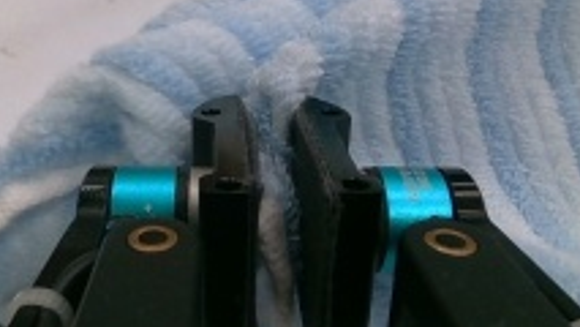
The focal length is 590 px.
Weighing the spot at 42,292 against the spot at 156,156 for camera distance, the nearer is the spot at 42,292.
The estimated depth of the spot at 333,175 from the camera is 8 centimetres.
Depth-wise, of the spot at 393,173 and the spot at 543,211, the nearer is the spot at 393,173.
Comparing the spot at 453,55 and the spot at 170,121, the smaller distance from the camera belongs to the spot at 170,121.
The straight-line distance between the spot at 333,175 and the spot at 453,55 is 7 centimetres.
